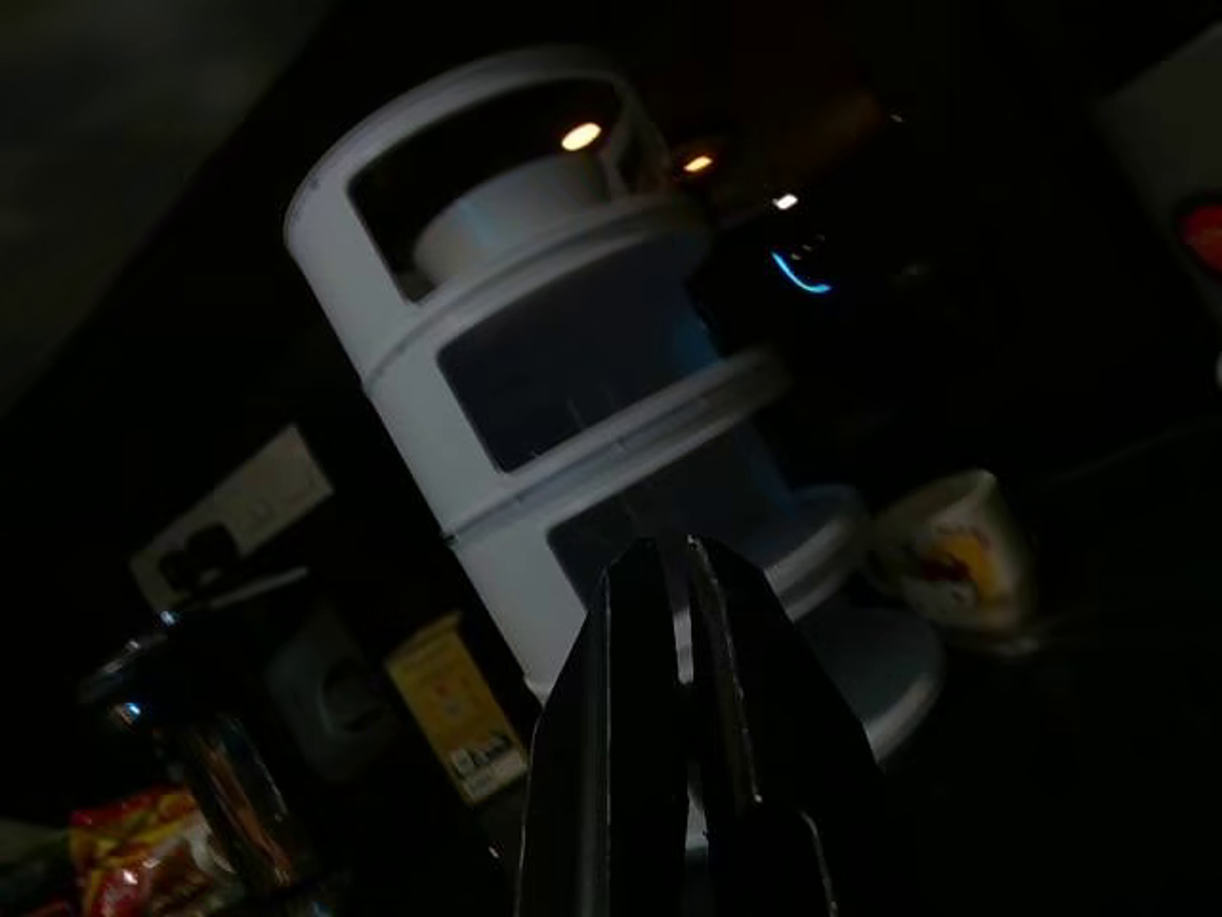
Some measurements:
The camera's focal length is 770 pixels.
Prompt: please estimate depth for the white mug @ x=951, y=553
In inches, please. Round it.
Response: 18 in

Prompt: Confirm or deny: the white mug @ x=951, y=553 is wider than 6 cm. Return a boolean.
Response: true

